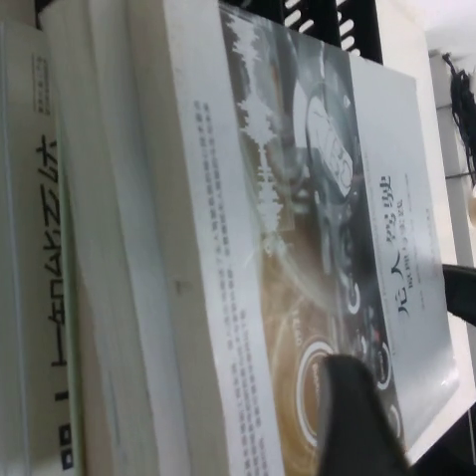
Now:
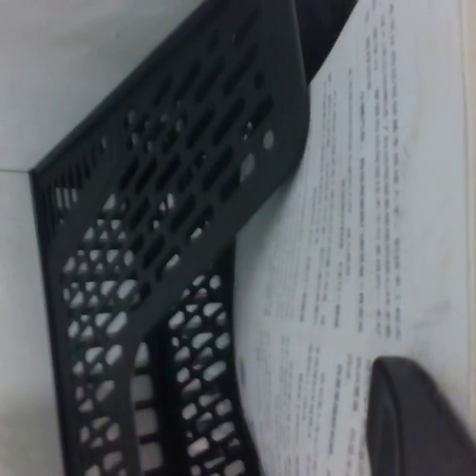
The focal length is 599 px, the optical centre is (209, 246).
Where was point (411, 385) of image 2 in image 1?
on the gripper
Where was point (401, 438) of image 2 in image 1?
on the gripper
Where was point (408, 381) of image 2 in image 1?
on the gripper
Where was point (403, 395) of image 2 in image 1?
on the gripper
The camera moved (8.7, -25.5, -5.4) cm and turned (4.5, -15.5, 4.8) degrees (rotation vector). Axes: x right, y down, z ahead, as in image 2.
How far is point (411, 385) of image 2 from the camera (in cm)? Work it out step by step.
Match in image 1: it moves with the camera, so can't triangulate
Estimated depth ~ 9.6 cm
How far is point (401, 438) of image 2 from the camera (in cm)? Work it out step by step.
Match in image 1: it moves with the camera, so can't triangulate
Estimated depth ~ 8.2 cm
